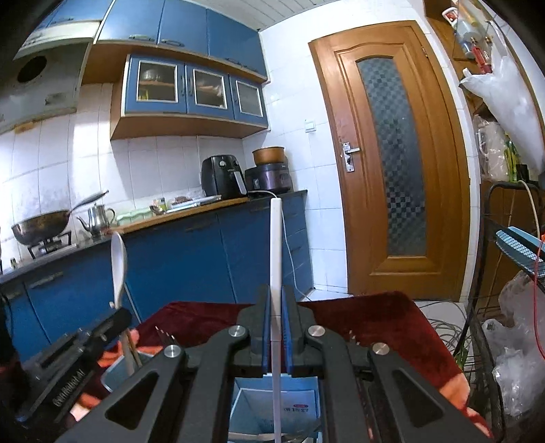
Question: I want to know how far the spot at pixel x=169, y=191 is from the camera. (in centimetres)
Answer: 120.7

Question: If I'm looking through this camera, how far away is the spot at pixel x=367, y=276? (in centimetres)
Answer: 126.1

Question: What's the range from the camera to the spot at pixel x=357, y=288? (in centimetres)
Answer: 132.7

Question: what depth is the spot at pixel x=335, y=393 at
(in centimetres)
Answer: 4.4

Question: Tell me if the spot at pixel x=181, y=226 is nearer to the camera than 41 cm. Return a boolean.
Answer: False

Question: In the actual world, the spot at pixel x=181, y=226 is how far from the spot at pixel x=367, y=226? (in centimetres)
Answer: 103.4

